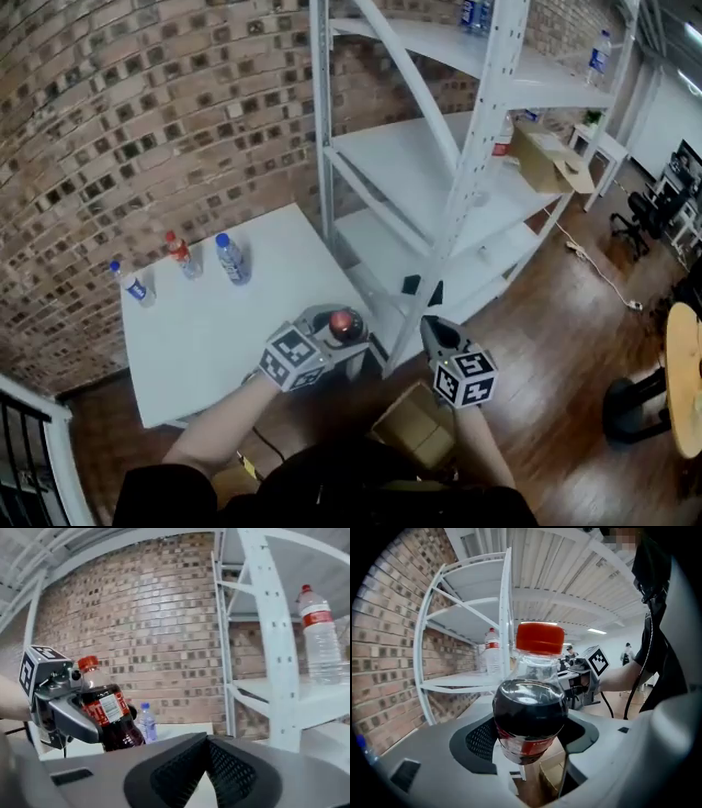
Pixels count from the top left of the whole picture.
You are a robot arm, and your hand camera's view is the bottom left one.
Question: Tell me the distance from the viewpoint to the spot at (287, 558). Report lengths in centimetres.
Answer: 23.1 centimetres

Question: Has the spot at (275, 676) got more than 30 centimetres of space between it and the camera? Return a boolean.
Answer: False

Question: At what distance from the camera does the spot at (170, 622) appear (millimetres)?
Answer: 890 millimetres

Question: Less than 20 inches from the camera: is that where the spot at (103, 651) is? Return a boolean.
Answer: False

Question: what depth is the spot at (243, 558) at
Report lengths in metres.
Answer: 0.672 metres

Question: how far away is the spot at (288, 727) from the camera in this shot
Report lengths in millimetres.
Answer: 152 millimetres

